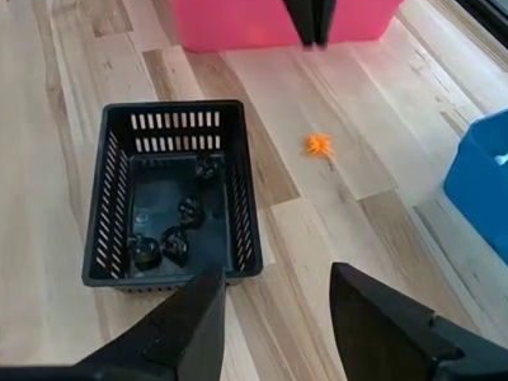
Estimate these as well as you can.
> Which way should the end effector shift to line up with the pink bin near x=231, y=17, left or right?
Left.
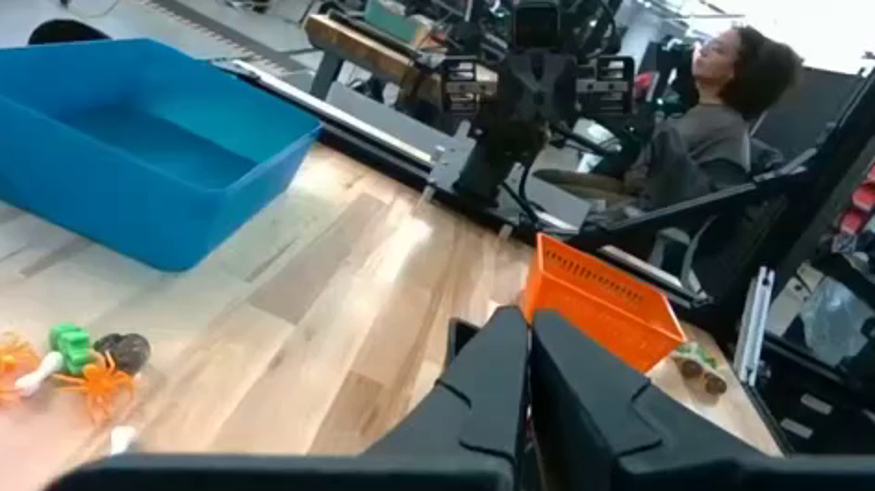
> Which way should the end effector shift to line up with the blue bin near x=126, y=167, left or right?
Left.
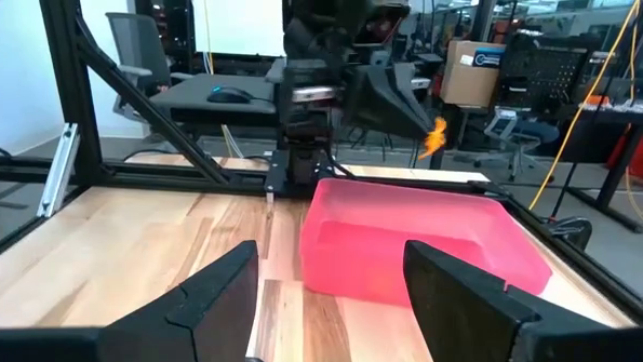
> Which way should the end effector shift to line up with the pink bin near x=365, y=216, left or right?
Right.
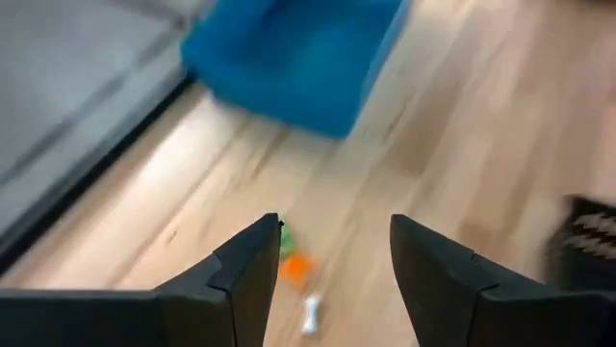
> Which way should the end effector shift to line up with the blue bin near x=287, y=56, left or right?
Left.
